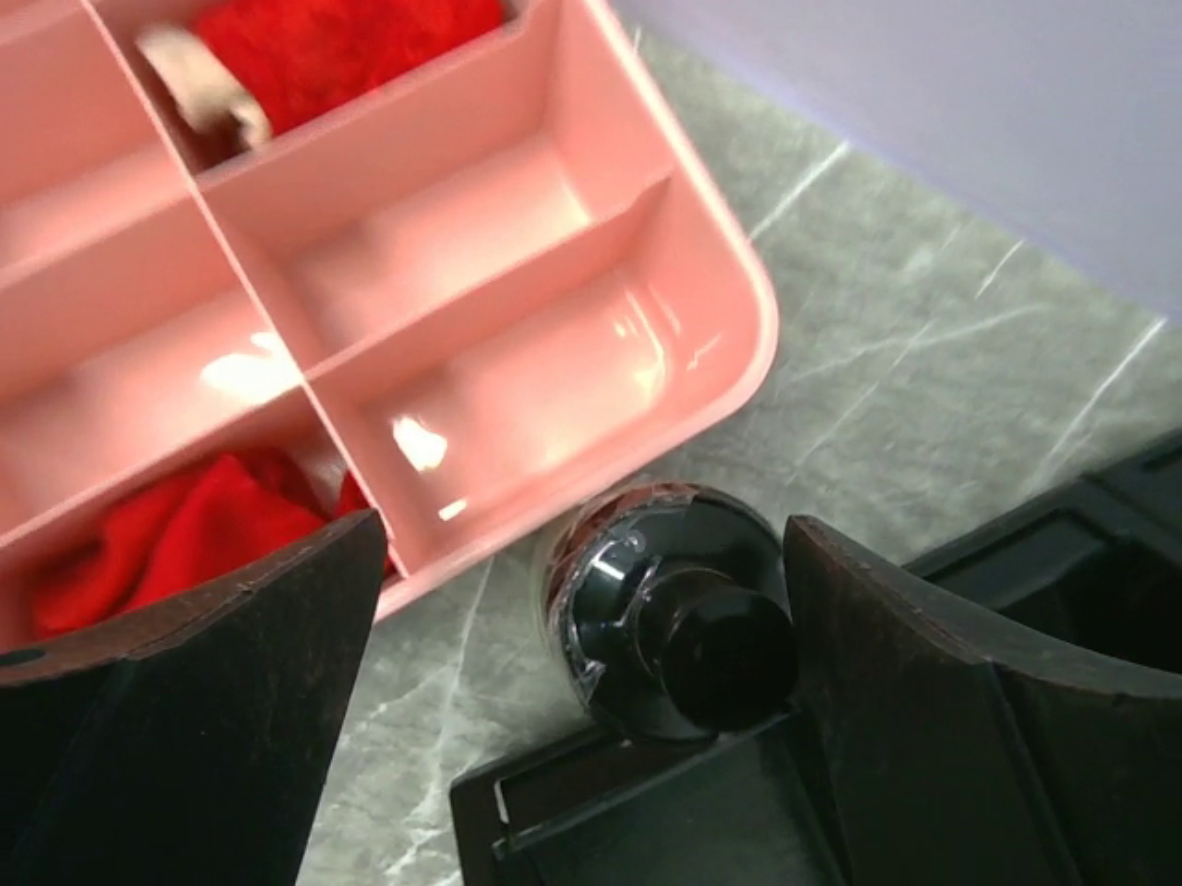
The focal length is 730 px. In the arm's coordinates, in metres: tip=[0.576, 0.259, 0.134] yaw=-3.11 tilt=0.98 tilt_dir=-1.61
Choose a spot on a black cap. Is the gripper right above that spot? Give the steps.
Black cap: pixel (675, 619)
Spot straight below the gripper: (575, 527)
Error right in the picture ~ 0.016 m
Error up in the picture ~ -0.014 m
Picture right, in the arm's axes = (cos(yaw), sin(yaw)) = (cos(-3.11), sin(-3.11)) = (-1.000, -0.032)
Picture up, in the arm's axes = (-sin(yaw), cos(yaw)) = (0.032, -1.000)
Move = error right * picture right + error up * picture up = 0.016 * (-1.000, -0.032) + (-0.014) * (0.032, -1.000) = (-0.016, 0.013) m
Target = tip + move = (0.576, 0.259) + (-0.016, 0.013) = (0.560, 0.272) m
Distance to move = sqrt((-0.016)**2 + 0.013**2) = 0.021 m
Lined up (within 0.02 m)? 0.021 >= 0.02, so no
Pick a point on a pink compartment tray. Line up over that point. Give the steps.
Pink compartment tray: pixel (721, 314)
Spot straight below the gripper: (575, 527)
Error right in the picture ~ 0.044 m
Error up in the picture ~ 0.061 m
Picture right, in the arm's axes = (cos(yaw), sin(yaw)) = (cos(-3.11), sin(-3.11)) = (-1.000, -0.032)
Picture up, in the arm's axes = (-sin(yaw), cos(yaw)) = (0.032, -1.000)
Move = error right * picture right + error up * picture up = 0.044 * (-1.000, -0.032) + 0.061 * (0.032, -1.000) = (-0.042, -0.062) m
Target = tip + move = (0.576, 0.259) + (-0.042, -0.062) = (0.534, 0.197) m
Distance to move = sqrt((-0.042)**2 + (-0.062)**2) = 0.075 m
Already lined up (within 0.02 m)? 0.075 >= 0.02, so no
